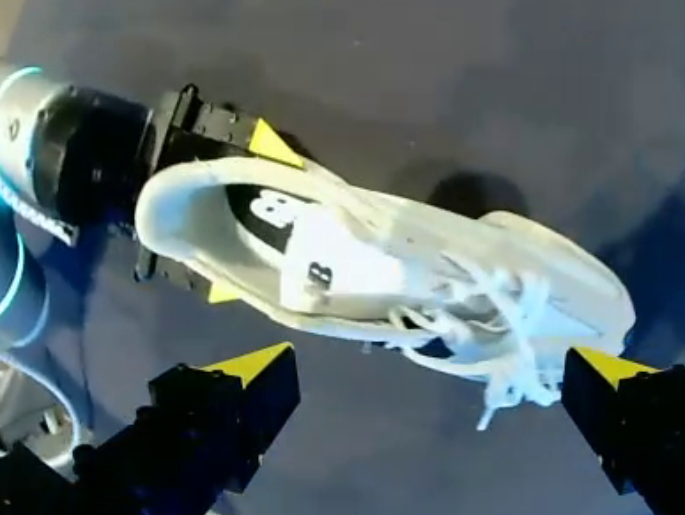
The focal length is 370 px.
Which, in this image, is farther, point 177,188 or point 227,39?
point 227,39

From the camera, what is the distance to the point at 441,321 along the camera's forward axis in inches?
6.43

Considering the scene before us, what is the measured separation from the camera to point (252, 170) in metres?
0.178

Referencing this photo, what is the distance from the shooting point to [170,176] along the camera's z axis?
0.162m

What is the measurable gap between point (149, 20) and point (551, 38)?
1.232 feet

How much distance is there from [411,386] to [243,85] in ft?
0.869

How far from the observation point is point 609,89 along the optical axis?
198 millimetres

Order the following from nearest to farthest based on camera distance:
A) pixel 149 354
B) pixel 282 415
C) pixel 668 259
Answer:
pixel 282 415 < pixel 668 259 < pixel 149 354

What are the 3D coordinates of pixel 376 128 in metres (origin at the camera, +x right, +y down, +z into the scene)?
(0.021, -0.089, 0.246)

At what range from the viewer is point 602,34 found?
191mm

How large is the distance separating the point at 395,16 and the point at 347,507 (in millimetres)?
422

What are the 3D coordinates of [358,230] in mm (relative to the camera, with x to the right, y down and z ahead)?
(6, -11, 151)

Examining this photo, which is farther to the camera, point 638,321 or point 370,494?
point 370,494

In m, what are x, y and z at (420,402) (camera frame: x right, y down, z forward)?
(0.054, 0.112, 0.266)

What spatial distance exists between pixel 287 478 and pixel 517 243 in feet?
0.977

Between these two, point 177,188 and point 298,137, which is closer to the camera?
point 177,188

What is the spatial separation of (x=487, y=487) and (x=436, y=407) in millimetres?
101

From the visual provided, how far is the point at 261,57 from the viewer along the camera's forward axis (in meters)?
0.261

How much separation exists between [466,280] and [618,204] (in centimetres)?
15.9

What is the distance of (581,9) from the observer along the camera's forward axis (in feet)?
0.632

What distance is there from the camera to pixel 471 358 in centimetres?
17.0

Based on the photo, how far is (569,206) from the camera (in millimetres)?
220

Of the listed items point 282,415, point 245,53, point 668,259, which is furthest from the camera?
point 245,53
